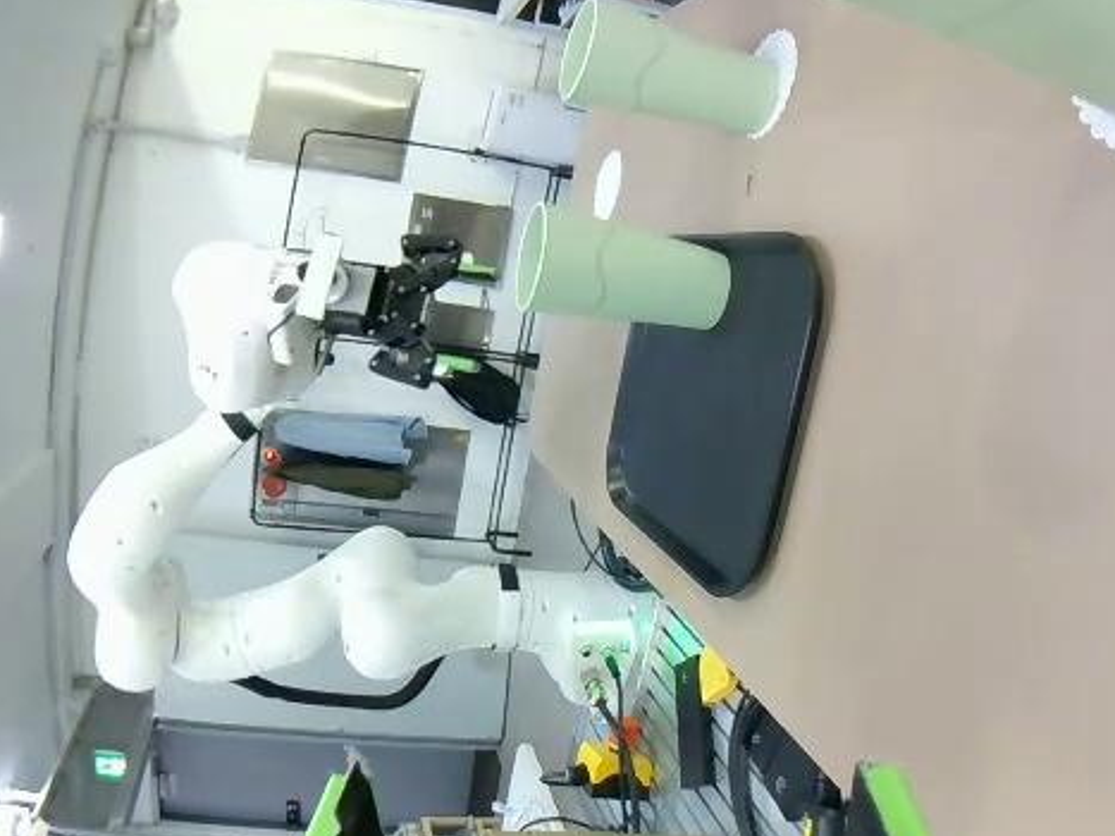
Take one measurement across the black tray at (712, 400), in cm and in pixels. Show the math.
Real span ≈ 26.4 cm
Opposite edges: (678, 563), (744, 235)
Span in pixels = √((744 - 678)² + (563 - 235)²) = 335 px
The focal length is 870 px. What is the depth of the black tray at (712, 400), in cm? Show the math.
Depth = focal length × real span / span in pixels = 870 × 26.4 / 335 = 68.6 cm
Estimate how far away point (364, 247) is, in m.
4.075
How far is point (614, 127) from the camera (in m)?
1.008
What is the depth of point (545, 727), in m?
4.229
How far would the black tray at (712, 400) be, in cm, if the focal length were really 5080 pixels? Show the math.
Depth = focal length × real span / span in pixels = 5080 × 26.4 / 335 = 400.3 cm
